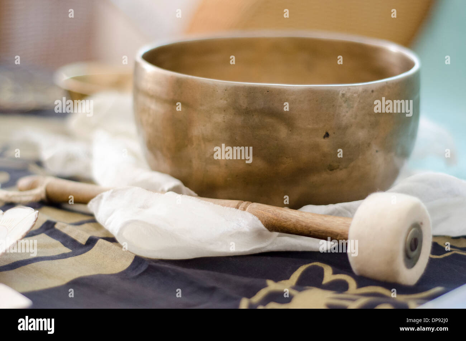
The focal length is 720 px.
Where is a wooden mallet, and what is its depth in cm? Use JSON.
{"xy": [370, 225], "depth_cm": 43.5}
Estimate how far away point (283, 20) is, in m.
0.89
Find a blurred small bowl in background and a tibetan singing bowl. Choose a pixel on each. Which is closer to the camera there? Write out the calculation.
Blurred small bowl in background: pixel (93, 78), depth ≈ 86.7 cm
Tibetan singing bowl: pixel (278, 115), depth ≈ 48.3 cm
Depths: 48.3 < 86.7
Answer: tibetan singing bowl
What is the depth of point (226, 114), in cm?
49.0
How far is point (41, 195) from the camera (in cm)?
56.7
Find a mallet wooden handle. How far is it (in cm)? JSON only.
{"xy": [257, 210], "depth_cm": 48.3}
